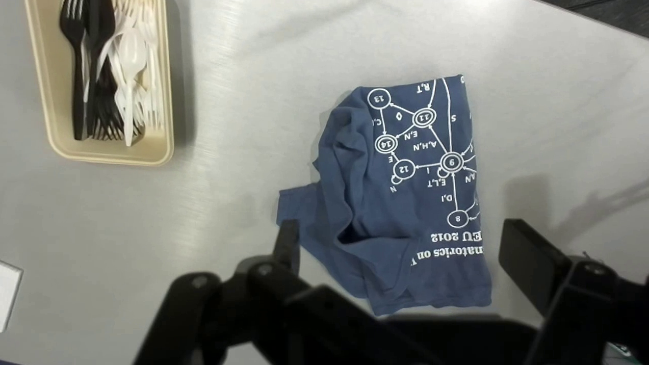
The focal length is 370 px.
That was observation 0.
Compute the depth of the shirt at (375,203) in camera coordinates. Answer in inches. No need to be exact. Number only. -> 19
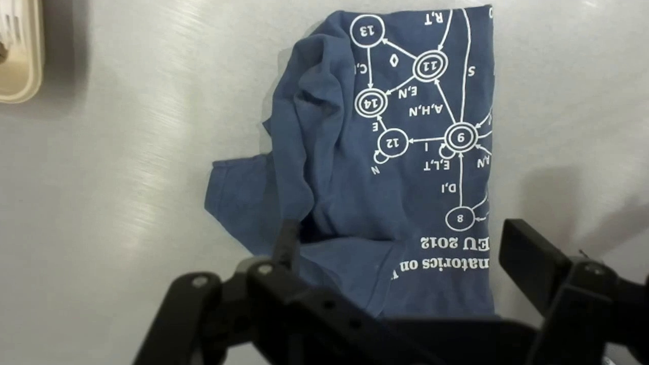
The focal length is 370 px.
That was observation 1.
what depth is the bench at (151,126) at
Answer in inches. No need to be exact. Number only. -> 14
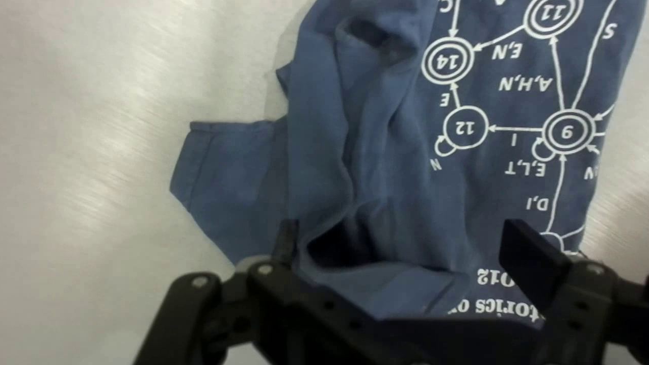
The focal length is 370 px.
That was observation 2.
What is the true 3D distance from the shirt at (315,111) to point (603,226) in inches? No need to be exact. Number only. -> 10
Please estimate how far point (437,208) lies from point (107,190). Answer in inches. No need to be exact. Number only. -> 9
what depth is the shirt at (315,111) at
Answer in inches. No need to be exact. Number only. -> 8
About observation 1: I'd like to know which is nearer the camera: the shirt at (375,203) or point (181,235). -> shirt at (375,203)
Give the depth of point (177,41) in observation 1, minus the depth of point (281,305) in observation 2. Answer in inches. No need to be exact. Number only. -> 9
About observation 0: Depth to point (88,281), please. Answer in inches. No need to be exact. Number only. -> 23
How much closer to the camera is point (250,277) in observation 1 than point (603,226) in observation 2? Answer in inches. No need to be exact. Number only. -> 7
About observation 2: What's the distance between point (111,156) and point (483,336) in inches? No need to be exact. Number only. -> 10
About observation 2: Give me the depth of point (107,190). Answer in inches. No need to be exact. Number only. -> 10
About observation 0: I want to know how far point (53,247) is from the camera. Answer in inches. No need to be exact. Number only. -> 22
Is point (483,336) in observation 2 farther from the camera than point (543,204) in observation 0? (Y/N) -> N
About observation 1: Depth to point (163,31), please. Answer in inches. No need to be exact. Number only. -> 13
